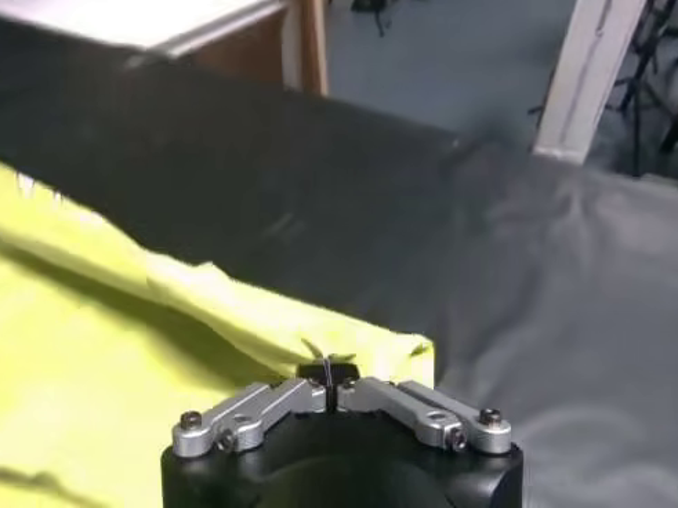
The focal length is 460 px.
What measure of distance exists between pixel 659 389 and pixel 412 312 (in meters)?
0.162

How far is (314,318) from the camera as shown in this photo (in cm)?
27.7

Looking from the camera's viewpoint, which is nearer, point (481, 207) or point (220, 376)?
point (220, 376)

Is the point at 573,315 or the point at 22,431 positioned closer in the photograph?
the point at 22,431

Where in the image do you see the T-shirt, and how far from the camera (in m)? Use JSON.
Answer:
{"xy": [68, 318], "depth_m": 0.338}

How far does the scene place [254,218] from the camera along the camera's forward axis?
1.413ft

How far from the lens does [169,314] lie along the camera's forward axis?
1.113 ft

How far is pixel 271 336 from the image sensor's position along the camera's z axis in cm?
26.7

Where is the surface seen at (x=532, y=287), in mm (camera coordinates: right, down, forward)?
(150, 27, 366)

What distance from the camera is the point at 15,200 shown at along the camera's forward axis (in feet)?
1.196

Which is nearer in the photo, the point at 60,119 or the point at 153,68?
the point at 60,119

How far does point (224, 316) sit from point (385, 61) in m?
2.828

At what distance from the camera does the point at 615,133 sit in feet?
6.638

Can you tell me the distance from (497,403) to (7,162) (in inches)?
22.93

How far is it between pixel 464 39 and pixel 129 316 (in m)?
3.184

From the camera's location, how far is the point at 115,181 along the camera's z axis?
1.573ft

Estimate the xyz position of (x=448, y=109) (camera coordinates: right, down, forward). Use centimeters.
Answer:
(54.2, -72.1, 233.3)

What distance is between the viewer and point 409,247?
1.312 ft
